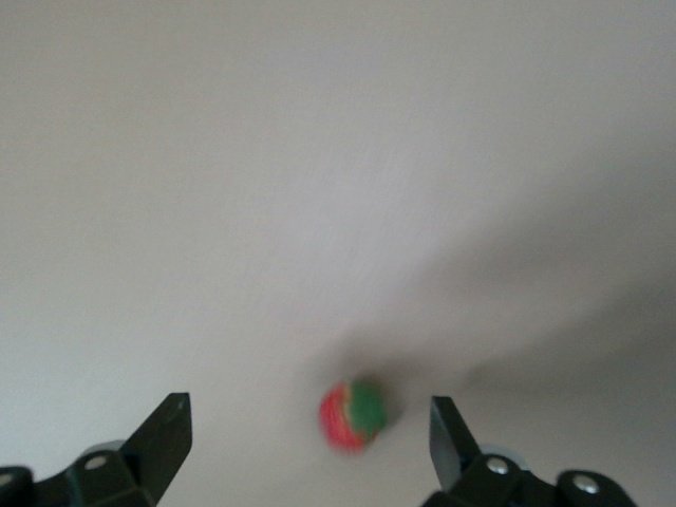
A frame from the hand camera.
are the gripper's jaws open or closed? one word open
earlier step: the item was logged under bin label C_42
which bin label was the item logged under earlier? C_42
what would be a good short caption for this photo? gripper over a small toy strawberry
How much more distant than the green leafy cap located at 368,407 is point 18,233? About 7.6 centimeters.
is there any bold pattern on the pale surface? no, it's plain apart from some soft shadows.
